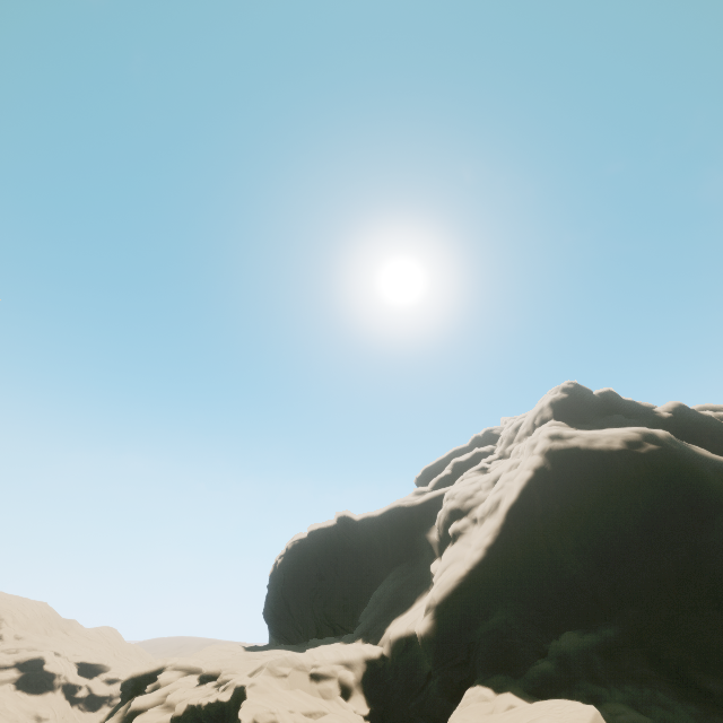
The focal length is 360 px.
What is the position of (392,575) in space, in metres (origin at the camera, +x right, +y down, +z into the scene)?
(2.90, 19.97, 33.72)

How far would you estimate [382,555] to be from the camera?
39.4m

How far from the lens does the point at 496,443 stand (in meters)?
48.9

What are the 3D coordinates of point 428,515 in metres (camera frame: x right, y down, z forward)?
(7.15, 16.40, 38.44)

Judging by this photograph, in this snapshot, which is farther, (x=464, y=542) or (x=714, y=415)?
(x=714, y=415)

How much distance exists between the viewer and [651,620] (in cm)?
1912

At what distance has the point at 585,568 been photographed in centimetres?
2228

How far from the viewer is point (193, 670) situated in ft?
85.7

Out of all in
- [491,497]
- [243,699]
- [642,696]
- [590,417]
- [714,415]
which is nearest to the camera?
[642,696]

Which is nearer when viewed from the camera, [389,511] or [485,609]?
[485,609]

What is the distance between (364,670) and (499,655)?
9.08m

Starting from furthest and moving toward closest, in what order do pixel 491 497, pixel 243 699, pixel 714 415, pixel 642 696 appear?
1. pixel 714 415
2. pixel 491 497
3. pixel 243 699
4. pixel 642 696

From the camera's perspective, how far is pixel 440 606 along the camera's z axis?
74.0 ft

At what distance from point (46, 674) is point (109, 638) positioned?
2067cm

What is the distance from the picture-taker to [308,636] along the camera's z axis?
127ft

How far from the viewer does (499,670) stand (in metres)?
18.2

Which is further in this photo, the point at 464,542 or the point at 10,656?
the point at 10,656

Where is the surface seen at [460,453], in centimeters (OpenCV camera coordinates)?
(1512, 1409, 5531)

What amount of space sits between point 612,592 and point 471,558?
312 inches

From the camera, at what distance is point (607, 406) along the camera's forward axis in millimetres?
43125

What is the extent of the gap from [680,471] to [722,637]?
897 cm

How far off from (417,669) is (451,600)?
14.0ft

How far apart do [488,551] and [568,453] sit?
10103 mm
